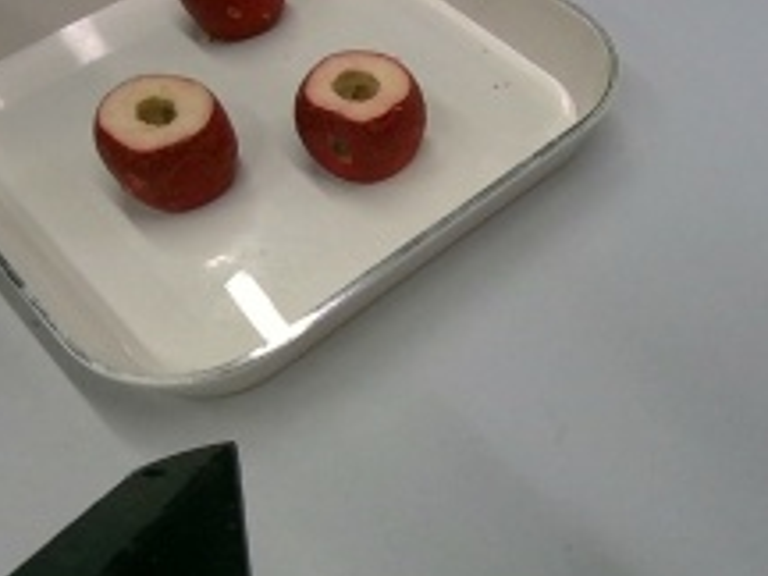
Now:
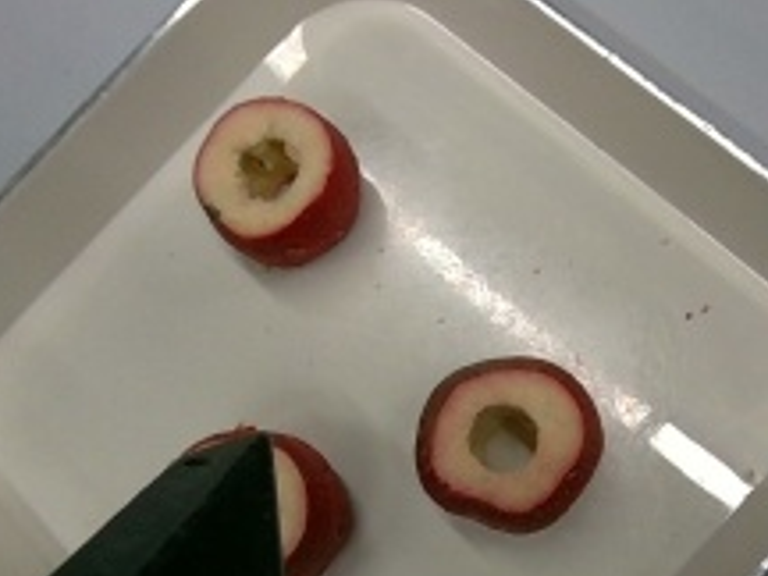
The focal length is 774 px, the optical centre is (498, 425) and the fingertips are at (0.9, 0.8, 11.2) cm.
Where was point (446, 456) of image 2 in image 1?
[315, 89]
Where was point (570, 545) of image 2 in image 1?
[396, 197]
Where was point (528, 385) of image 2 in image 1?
[376, 62]
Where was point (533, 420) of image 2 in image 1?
[376, 79]
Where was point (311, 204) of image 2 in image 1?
out of view
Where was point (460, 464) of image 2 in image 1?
[324, 92]
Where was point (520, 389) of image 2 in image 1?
[371, 63]
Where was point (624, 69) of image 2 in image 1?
out of view
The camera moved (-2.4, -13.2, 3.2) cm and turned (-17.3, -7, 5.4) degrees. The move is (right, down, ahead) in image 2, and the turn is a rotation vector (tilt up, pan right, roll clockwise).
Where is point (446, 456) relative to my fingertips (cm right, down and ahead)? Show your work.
Same point in image 1: (315, 89)
Lens distortion: small
With the camera's turn undone = (315, 89) rotated by (17.3, 7, -5.4) degrees = (338, -207)
Disparity in y = -207 - 456 = -663 px
Pixels from centre = -207 - 425 = -632 px
Depth = (focal length · move down - pixels from centre · move ahead) / disparity = (774 · (-13.2) - (-632) · 3.2) / (-663) = (-10216.8 - (-2022.4)) / (-663) = -8194.4 / (-663) = 12.4 cm
Right of the camera = (x - centre x) · depth / focal length = (446 - 498) · 12.4 / 774 = -0.8 cm
Down from the camera = (y - centre y) · depth / focal length = (456 - 425) · 12.4 / 774 = 0.5 cm
Offset = (right, down, depth) - fingertips = (-0.8, 0.5, 12.4) - (0.9, 0.8, 11.2) = (-1.7, -0.3, 1.2) cm
Would the fingertips close on that exact spot? maybe
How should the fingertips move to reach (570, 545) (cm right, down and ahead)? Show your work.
Same point in image 1: (396, 197)
Lens distortion: small
With the camera's turn undone = (396, 197) rotated by (17.3, 7, -5.4) degrees = (448, -78)
Disparity in y = -78 - 545 = -623 px
Pixels from centre = -78 - 425 = -503 px
Depth = (focal length · move down - pixels from centre · move ahead) / disparity = (774 · (-13.2) - (-503) · 3.2) / (-623) = (-10216.8 - (-1609.6)) / (-623) = -8607.2 / (-623) = 13.8 cm
Right of the camera = (x - centre x) · depth / focal length = (570 - 498) · 13.8 / 774 = 1.3 cm
Down from the camera = (y - centre y) · depth / focal length = (545 - 425) · 13.8 / 774 = 2.1 cm
Offset = (right, down, depth) - fingertips = (1.3, 2.1, 13.8) - (0.9, 0.8, 11.2) = (0.4, 1.3, 2.6) cm
Would the fingertips close on that exact spot? no
